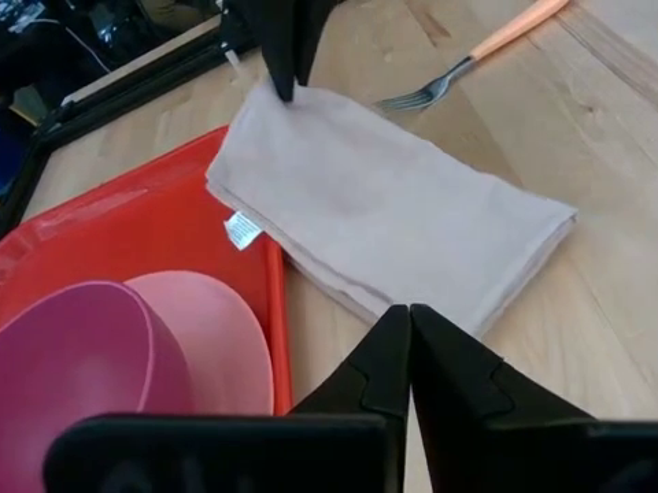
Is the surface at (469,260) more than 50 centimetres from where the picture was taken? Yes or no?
no
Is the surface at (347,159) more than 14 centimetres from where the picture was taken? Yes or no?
yes
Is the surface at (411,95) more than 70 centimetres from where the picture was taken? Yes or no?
no
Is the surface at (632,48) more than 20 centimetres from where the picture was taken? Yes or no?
yes
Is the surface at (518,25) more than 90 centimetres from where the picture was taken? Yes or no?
no
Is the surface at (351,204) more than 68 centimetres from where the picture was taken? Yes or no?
no
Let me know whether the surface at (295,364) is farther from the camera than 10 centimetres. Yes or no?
yes
